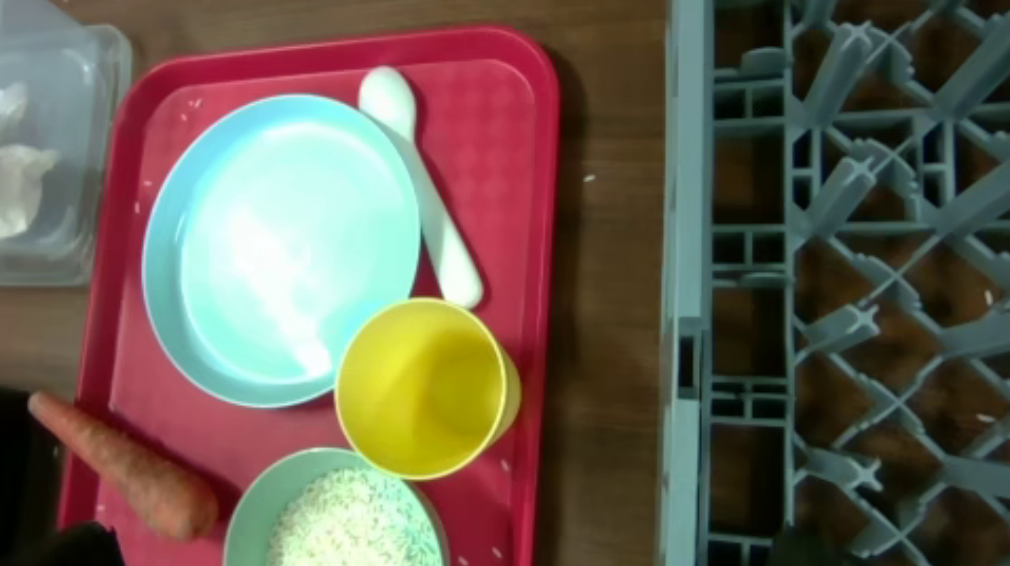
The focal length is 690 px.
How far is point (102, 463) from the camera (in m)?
0.401
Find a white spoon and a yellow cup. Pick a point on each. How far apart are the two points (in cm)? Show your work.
White spoon: pixel (387, 104), depth: about 39.5 cm
Yellow cup: pixel (429, 381), depth: about 36.2 cm
Offset in the image plane: about 15.8 cm
Depth offset = 39.5 - 36.2 = 3.3 cm
Straight-line distance = sqrt(offset in the image plane^2 + depth offset^2) = sqrt(15.8^2 + 3.3^2) = 16.1 cm
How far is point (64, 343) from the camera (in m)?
0.464
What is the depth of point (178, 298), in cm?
42.7
